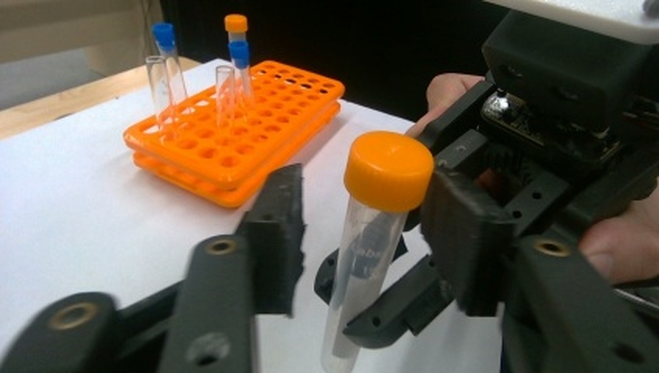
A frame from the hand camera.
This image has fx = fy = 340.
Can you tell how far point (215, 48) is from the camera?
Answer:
Its depth is about 135.2 cm.
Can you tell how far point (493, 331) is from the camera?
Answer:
Its depth is about 24.7 cm.
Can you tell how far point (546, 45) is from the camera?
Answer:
Its depth is about 9.5 cm.
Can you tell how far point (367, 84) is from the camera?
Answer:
Its depth is about 110.2 cm.
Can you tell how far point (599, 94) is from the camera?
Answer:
Its depth is about 8.7 cm.
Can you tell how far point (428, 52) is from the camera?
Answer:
Its depth is about 95.4 cm.
